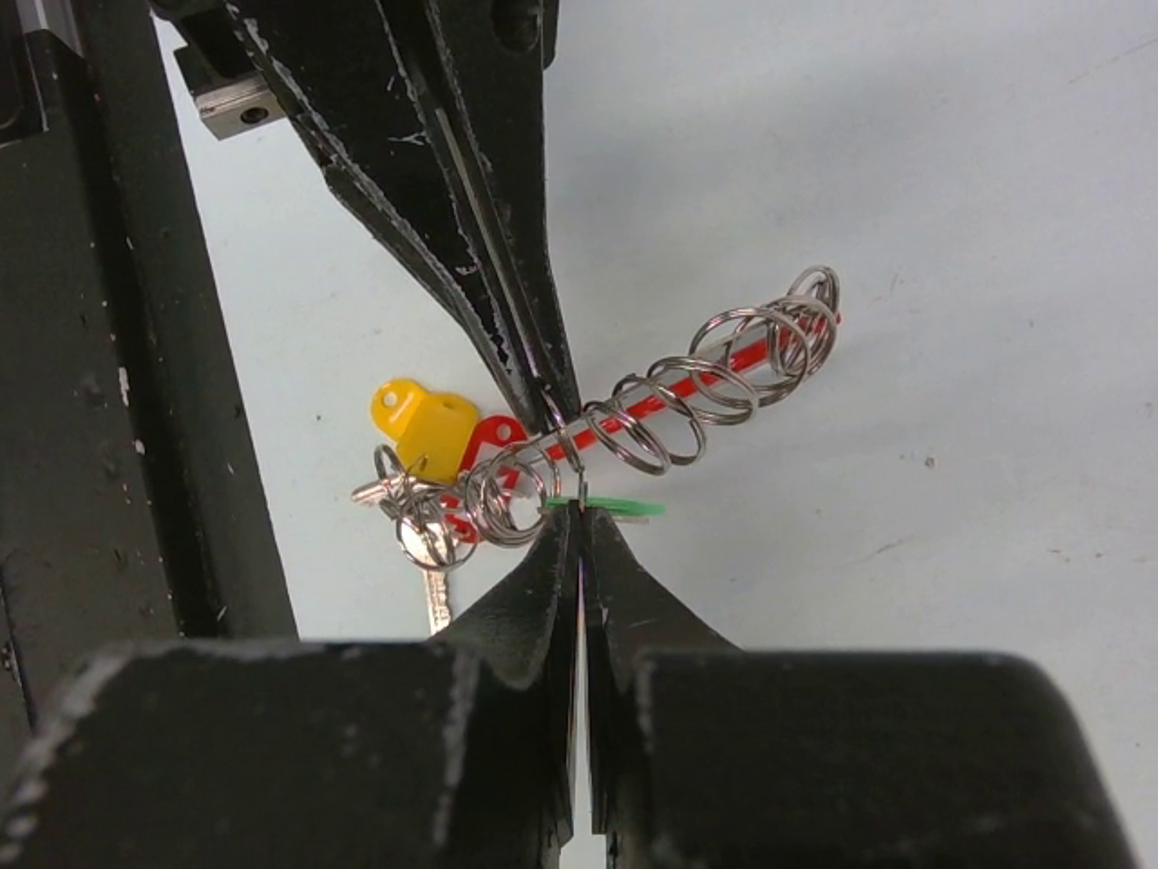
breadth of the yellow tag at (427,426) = 3 cm
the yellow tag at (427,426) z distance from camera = 26 cm
